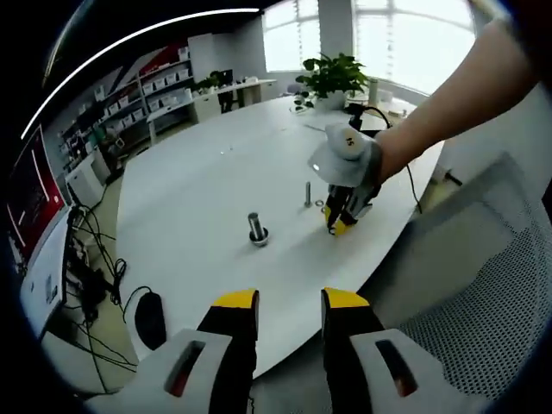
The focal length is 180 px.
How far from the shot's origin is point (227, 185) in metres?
0.47

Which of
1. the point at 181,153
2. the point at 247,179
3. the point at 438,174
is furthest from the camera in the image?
the point at 438,174

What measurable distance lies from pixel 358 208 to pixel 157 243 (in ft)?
1.39

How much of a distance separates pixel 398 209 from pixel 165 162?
84.5 centimetres

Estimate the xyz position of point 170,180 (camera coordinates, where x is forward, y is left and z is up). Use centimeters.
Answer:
(52.1, 39.5, 9.8)

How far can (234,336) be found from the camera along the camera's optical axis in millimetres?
62

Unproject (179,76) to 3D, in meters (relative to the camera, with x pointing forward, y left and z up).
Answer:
(3.204, 2.830, 3.511)

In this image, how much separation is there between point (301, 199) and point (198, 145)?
573 mm

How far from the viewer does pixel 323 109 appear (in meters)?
0.90

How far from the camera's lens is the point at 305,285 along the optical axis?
0.27 m

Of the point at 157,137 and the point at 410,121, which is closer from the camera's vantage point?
the point at 410,121

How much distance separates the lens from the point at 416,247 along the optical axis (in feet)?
0.97

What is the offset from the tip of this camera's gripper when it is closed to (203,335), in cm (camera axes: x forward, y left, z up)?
(-6.6, 3.3, -0.3)

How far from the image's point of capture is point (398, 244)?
0.31m

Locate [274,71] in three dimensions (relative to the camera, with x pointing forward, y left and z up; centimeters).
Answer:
(322.1, 28.3, 310.0)

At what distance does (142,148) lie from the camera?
122.80 inches

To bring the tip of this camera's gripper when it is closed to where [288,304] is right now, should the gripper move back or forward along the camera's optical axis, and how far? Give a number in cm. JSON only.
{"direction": "forward", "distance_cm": 12.5}

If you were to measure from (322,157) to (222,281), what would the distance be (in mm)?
248

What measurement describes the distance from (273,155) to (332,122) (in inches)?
15.76

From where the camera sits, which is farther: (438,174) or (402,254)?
(438,174)

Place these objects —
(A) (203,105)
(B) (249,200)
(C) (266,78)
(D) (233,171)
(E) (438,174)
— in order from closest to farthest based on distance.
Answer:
(B) (249,200)
(D) (233,171)
(E) (438,174)
(A) (203,105)
(C) (266,78)

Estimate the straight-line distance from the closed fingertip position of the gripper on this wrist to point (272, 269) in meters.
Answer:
0.18

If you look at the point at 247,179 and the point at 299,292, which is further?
the point at 247,179

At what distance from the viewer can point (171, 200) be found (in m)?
0.44

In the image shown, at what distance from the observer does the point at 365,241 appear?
0.32 metres

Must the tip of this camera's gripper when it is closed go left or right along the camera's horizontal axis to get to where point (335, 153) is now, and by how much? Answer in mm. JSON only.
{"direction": "right", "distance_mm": 53}

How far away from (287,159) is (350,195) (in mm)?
316
